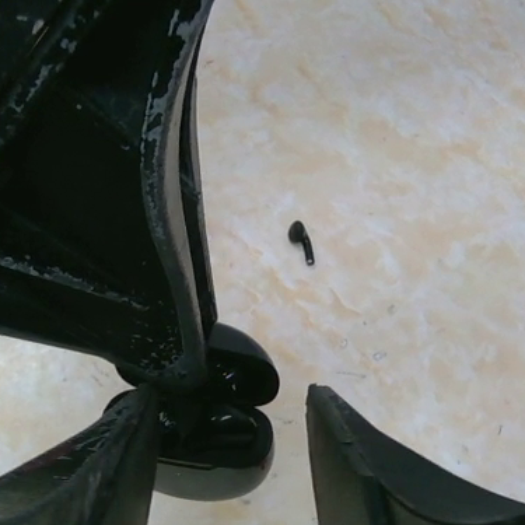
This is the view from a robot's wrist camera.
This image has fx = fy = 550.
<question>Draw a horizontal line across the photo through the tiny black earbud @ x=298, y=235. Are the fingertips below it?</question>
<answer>yes</answer>
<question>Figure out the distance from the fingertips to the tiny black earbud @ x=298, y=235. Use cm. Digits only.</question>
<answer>25.7</answer>
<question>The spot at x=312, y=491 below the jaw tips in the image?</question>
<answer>yes</answer>
